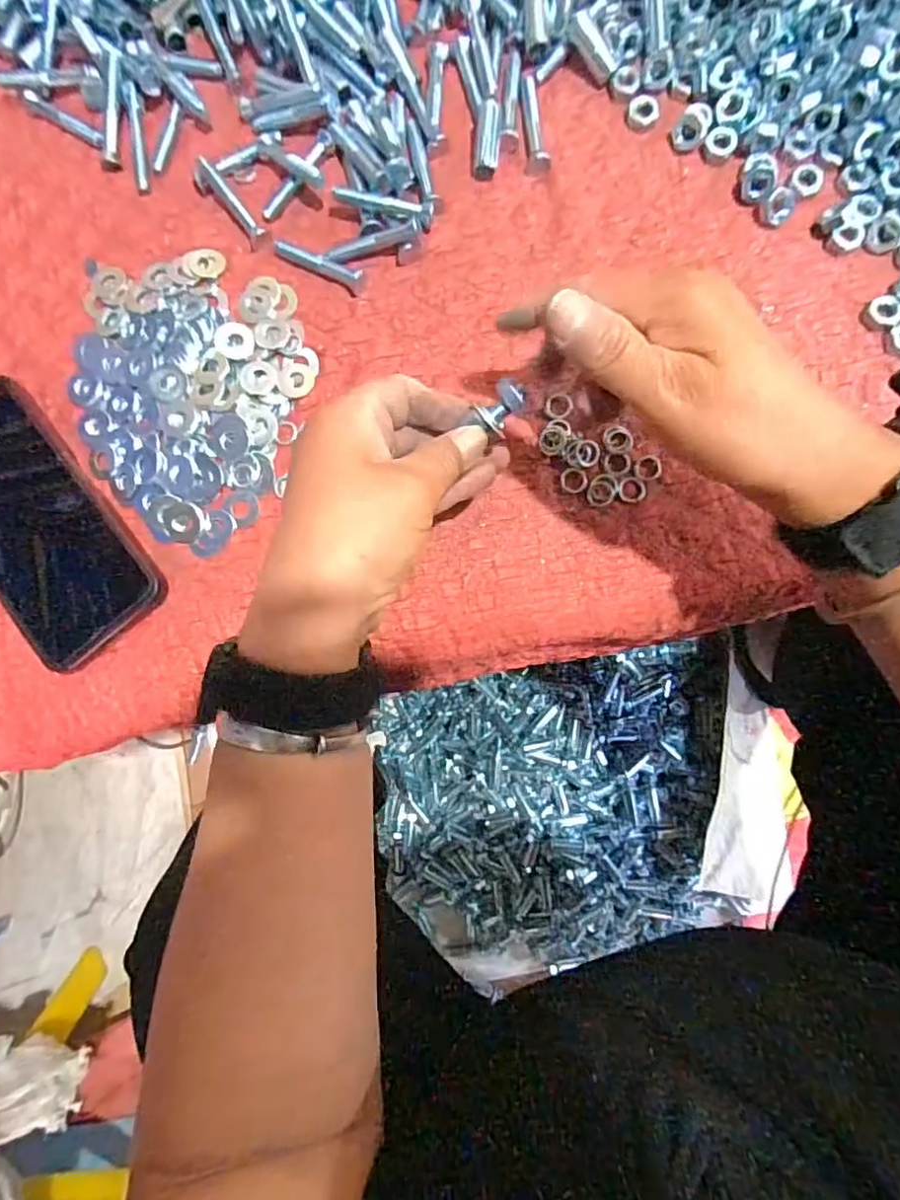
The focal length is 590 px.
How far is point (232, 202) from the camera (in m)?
0.338
